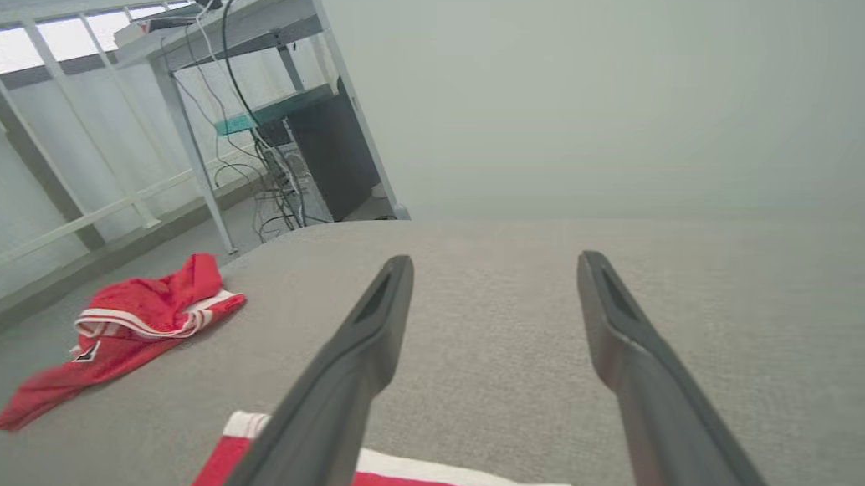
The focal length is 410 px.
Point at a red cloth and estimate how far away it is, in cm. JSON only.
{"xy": [145, 314], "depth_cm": 40.2}
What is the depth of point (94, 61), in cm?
205.2
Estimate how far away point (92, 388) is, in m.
0.39
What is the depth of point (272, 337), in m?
0.38
